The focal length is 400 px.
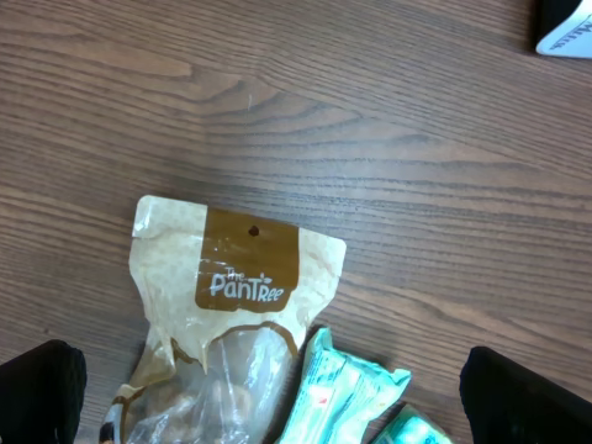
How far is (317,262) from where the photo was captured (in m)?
0.29

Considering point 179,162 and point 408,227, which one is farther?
point 408,227

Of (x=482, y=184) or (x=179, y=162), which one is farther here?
(x=482, y=184)

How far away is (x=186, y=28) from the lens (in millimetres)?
289

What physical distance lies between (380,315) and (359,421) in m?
0.08

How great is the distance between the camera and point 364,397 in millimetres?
280

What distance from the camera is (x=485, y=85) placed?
319mm

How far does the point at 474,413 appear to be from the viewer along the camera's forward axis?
94 mm

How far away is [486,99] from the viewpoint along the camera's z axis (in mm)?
319

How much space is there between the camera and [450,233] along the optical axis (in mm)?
320

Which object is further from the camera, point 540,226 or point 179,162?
point 540,226

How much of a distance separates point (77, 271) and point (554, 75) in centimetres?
39.6

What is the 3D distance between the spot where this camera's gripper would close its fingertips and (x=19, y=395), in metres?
0.05

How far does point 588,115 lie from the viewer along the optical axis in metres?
0.33

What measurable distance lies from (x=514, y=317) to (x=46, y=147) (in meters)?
0.38

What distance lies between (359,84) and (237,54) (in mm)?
94

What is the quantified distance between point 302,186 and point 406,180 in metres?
0.08

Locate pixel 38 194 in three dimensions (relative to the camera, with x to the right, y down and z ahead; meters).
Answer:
(-0.188, -0.020, 0.279)

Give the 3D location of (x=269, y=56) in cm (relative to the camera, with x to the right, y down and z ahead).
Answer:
(-2.0, -12.3, 29.7)

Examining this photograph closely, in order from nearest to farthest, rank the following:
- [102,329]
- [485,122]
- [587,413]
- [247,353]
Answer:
1. [587,413]
2. [247,353]
3. [102,329]
4. [485,122]

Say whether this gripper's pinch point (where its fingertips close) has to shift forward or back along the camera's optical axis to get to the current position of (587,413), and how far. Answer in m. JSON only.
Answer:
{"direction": "back", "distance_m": 0.028}

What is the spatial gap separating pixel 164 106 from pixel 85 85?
0.06 metres

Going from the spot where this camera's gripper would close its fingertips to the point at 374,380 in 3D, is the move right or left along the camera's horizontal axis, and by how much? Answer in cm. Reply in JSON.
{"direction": "right", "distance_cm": 6.1}

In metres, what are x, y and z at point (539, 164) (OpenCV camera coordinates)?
(0.191, -0.045, 0.327)

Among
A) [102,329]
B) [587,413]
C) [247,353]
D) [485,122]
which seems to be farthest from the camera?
[485,122]

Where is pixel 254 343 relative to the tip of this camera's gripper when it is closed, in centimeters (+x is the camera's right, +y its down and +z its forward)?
(-2.1, 4.8, 17.3)

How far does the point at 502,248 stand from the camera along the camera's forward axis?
326 millimetres
